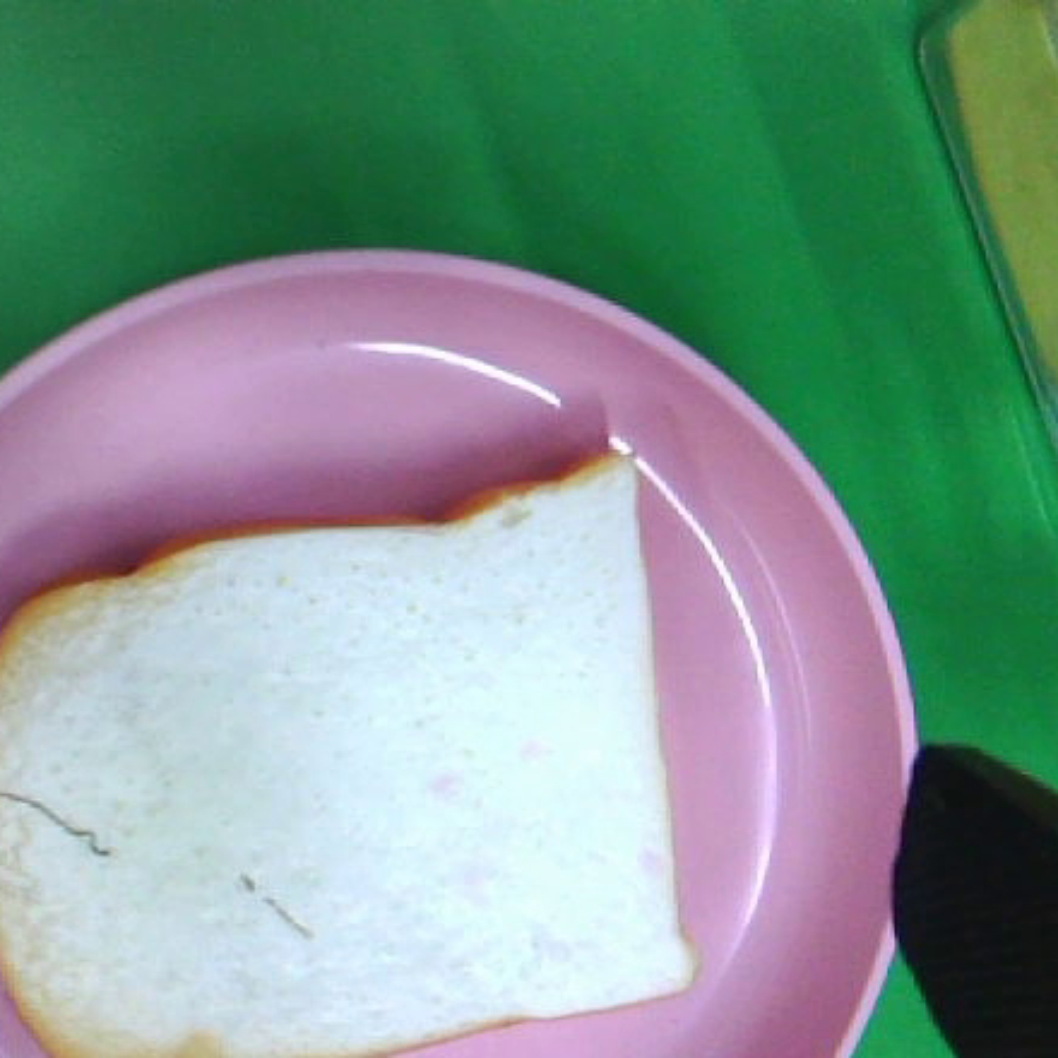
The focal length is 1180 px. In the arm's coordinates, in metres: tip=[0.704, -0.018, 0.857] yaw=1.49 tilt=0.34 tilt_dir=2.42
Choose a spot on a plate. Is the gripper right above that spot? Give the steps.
Plate: pixel (325, 385)
Where the gripper would land: (290, 639)
Error right in the picture ≈ 0.008 m
Error up in the picture ≈ 0.048 m
Picture right, in the arm's axes = (cos(yaw), sin(yaw)) = (cos(1.49), sin(1.49)) = (0.081, 0.997)
Picture up, in the arm's axes = (-sin(yaw), cos(yaw)) = (-0.997, 0.081)
Move = error right · picture right + error up · picture up = 0.008 · (0.081, 0.997) + 0.048 · (-0.997, 0.081) = (-0.047, 0.012) m
New position = tip + move = (0.704, -0.018) + (-0.047, 0.012) = (0.657, -0.006) m
Distance to move = √((-0.047)² + 0.012²) = 0.049 m
Lined up (within 0.02 m)? 0.049 ≥ 0.02, so no
